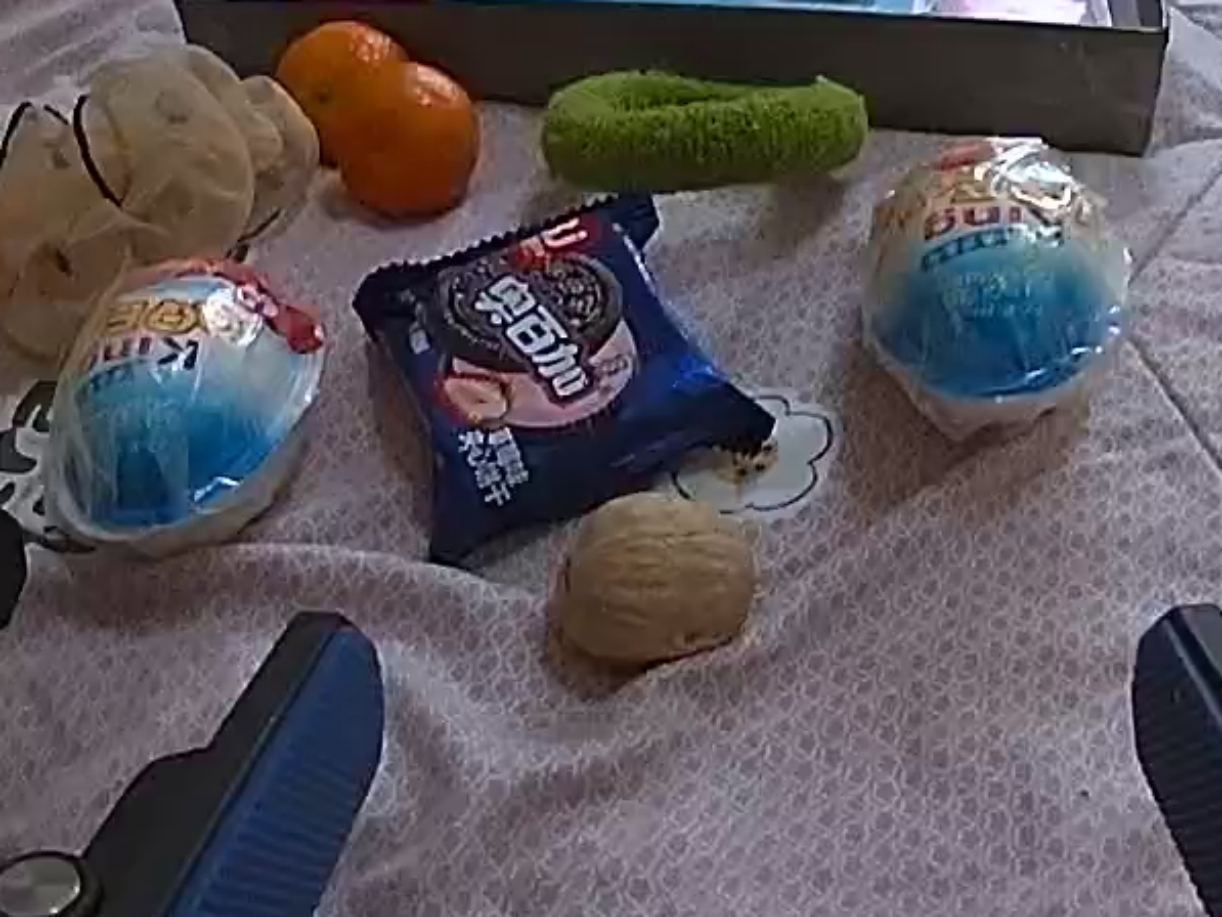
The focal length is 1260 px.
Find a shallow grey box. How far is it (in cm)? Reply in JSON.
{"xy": [684, 46], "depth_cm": 34.0}
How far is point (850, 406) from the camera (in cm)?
25.5
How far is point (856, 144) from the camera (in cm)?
28.6
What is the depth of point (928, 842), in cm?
18.0
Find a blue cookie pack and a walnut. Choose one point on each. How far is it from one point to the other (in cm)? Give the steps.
Blue cookie pack: at (545, 379), depth: about 23.6 cm
Walnut: at (656, 580), depth: about 19.8 cm
Gap across the image: about 3.8 cm
Depth gap = 23.6 - 19.8 = 3.8 cm
Total distance = sqrt(gap across the image^2 + depth gap^2) = sqrt(3.8^2 + 3.8^2) = 5.4 cm
